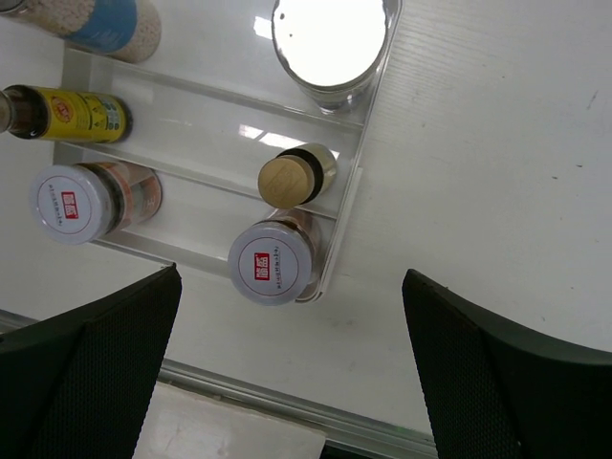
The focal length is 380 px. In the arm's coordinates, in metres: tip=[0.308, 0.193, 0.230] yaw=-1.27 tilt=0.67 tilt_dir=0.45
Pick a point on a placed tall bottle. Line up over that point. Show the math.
Placed tall bottle: pixel (43, 114)
Going straight down, the gripper lands at: (326, 203)
Error right in the image ≈ -0.190 m
Error up in the image ≈ 0.073 m
Image right, in the arm's axes = (cos(yaw), sin(yaw)) = (cos(-1.27), sin(-1.27)) = (0.296, -0.955)
Image up, in the arm's axes = (-sin(yaw), cos(yaw)) = (0.955, 0.296)
Move = error right × image right + error up × image up = -0.190 × (0.296, -0.955) + 0.073 × (0.955, 0.296) = (0.013, 0.203) m
Goal = tip + move = (0.308, 0.193) + (0.013, 0.203) = (0.321, 0.396) m
Length of the move = √(0.013² + 0.203²) = 0.203 m
Already lined up (within 0.02 m)? 0.203 ≥ 0.02, so no
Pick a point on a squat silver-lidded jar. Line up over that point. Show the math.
Squat silver-lidded jar: pixel (330, 42)
Going straight down, the gripper lands at: (326, 203)
Error right in the image ≈ 0.010 m
Error up in the image ≈ 0.100 m
Image right, in the arm's axes = (cos(yaw), sin(yaw)) = (cos(-1.27), sin(-1.27)) = (0.296, -0.955)
Image up, in the arm's axes = (-sin(yaw), cos(yaw)) = (0.955, 0.296)
Move = error right × image right + error up × image up = 0.010 × (0.296, -0.955) + 0.100 × (0.955, 0.296) = (0.098, 0.020) m
Goal = tip + move = (0.308, 0.193) + (0.098, 0.020) = (0.406, 0.213) m
Length of the move = √(0.098² + 0.020²) = 0.100 m
Already lined up (within 0.02 m)? 0.100 ≥ 0.02, so no
